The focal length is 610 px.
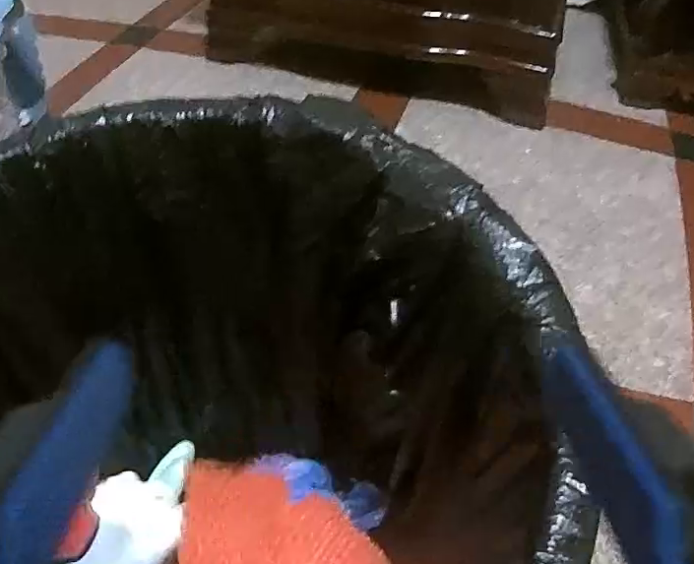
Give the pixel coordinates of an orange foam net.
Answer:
(283,558)

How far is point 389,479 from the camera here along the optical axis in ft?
1.17

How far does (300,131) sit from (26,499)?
0.776ft

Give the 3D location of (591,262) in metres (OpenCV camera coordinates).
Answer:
(0.400, -0.023, 0.937)

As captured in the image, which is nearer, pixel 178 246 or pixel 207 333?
pixel 178 246

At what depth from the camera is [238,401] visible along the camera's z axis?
40.5 cm

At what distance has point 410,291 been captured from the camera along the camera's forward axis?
0.27m

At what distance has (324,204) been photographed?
29.1cm

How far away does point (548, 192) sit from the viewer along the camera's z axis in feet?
3.45

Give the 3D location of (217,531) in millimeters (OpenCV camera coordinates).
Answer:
(-80, 159, 352)

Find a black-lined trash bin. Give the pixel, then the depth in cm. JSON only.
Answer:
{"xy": [179, 126], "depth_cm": 29.6}

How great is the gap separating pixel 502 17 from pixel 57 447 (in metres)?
1.17

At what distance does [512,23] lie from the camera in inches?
41.69

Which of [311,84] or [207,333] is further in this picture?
[311,84]

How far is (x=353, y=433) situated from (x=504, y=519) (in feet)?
0.54

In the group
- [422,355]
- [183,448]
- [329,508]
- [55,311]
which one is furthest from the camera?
[183,448]

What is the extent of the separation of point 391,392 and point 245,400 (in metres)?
0.14

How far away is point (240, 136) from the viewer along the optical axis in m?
0.29

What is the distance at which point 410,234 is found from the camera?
0.26 meters
